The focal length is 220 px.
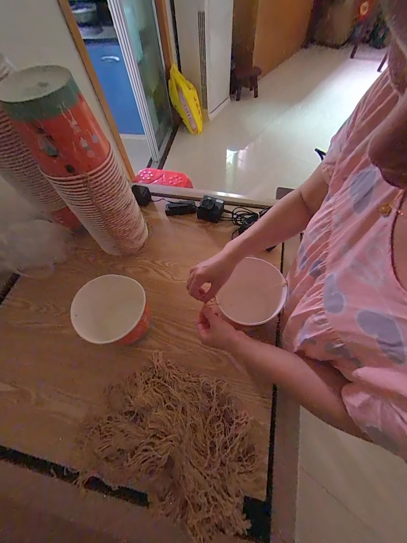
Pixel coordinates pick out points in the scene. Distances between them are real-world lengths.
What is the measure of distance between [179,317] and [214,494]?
0.362m

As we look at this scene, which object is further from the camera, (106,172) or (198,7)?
(198,7)

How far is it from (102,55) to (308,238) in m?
2.383

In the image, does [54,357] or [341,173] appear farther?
[54,357]

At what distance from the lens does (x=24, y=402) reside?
52.9 cm

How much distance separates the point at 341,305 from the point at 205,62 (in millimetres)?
2769

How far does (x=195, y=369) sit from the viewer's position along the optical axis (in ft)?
1.739

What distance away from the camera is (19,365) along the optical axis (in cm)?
57.5

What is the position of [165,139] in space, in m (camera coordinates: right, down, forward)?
(-0.407, -1.402, 2.353)

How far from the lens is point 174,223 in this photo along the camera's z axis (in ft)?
2.551

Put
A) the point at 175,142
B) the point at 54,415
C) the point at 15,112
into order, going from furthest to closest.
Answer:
the point at 175,142 > the point at 54,415 > the point at 15,112

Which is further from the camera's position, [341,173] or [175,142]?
[175,142]

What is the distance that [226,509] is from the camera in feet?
1.306

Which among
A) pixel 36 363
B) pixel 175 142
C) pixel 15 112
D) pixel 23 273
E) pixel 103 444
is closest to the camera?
pixel 15 112

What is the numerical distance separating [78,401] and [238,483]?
385 millimetres

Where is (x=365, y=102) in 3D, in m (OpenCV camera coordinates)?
(0.192, -0.201, 0.263)

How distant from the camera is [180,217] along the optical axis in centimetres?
78.5

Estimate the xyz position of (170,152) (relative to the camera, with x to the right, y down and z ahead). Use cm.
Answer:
(-37.5, -137.3, 253.8)

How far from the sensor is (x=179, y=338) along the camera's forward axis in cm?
58.6

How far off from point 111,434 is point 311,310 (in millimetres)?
470

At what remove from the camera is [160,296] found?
63.9 centimetres

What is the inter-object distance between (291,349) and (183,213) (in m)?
0.569

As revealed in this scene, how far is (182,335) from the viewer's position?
0.592 m
